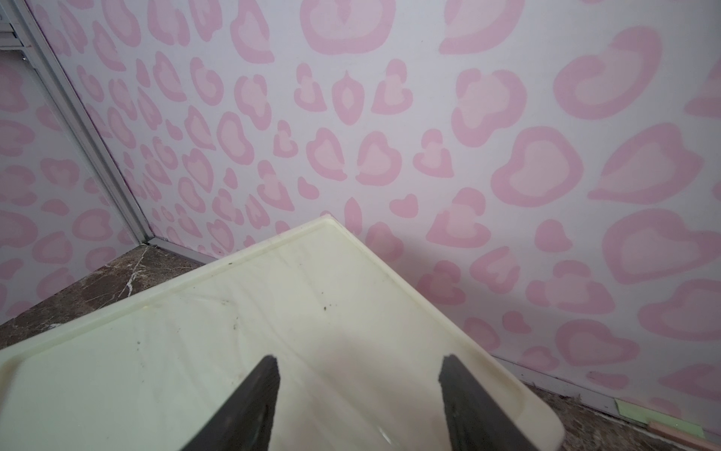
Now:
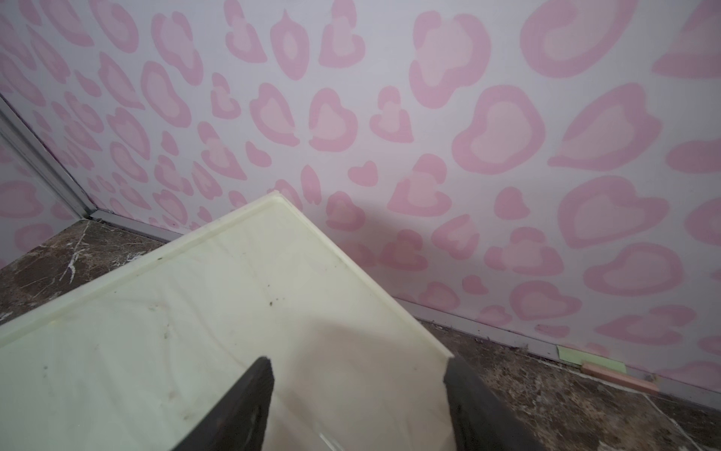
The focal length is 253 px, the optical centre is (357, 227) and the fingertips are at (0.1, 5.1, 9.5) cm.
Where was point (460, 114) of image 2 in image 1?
[498, 152]
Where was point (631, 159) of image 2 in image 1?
[675, 192]
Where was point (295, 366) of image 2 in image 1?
[346, 363]
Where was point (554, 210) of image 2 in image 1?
[598, 243]
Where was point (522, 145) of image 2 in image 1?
[560, 179]
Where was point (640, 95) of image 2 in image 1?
[676, 133]
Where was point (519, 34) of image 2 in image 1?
[552, 84]
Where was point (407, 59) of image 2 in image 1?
[450, 106]
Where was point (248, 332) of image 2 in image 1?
[305, 330]
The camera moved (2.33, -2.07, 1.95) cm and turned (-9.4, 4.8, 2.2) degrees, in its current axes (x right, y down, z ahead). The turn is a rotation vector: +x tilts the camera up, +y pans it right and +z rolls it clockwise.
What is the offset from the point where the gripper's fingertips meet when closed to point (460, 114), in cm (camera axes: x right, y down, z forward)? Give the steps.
Same point in image 1: (498, 152)
Lens distortion: small
With the camera's turn undone = (498, 152) rotated by (9.4, -4.8, -2.2) degrees = (476, 103)
Shift in x = 476 - 460 = 16 px
Pixels from centre = 476 - 357 = 119 px
Depth = (focal length × move right - pixels from centre × move ahead) / shift = (253 × 2.33 - 119 × 1.95) / 16 = (589.49 - 232.05) / 16 = 357.44 / 16 = 22.3 cm
Right of the camera ≈ 9.1 cm
Down from the camera ≈ -9.3 cm
From the fingertips = (right, down, depth) - fingertips = (9.1, -9.3, 22.3) - (0.1, 5.1, 9.5) = (9.0, -14.4, 12.8) cm
Between the fingers? no
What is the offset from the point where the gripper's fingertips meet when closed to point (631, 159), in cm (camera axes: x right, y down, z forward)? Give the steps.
Same point in image 1: (675, 192)
Lens distortion: small, but non-square pixels can throw off triangulation
Estimated depth ≈ 19.8 cm
Right of the camera ≈ 21.5 cm
Down from the camera ≈ -5.0 cm
From the fingertips = (right, down, depth) - fingertips = (21.5, -5.0, 19.8) - (0.1, 5.1, 9.5) = (21.4, -10.1, 10.3) cm
Between the fingers? no
